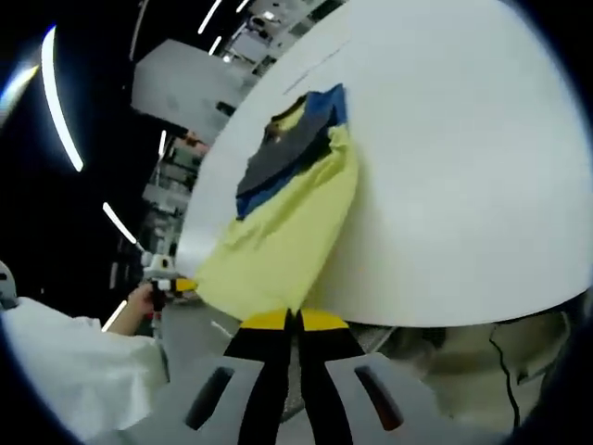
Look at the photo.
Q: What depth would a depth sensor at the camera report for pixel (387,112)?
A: approx. 20.1cm
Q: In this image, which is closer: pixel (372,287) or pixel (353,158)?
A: pixel (372,287)
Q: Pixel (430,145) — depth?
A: approx. 15.0cm
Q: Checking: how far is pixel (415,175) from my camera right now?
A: approx. 15.9cm
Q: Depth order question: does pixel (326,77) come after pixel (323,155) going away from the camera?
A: yes
